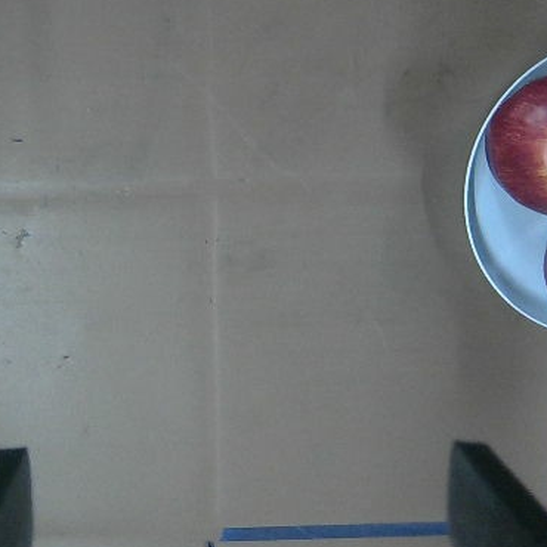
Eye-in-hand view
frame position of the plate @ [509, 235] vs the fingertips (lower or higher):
higher
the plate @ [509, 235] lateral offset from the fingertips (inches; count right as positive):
+7.3
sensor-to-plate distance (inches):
16.5
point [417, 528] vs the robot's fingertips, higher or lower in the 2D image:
lower
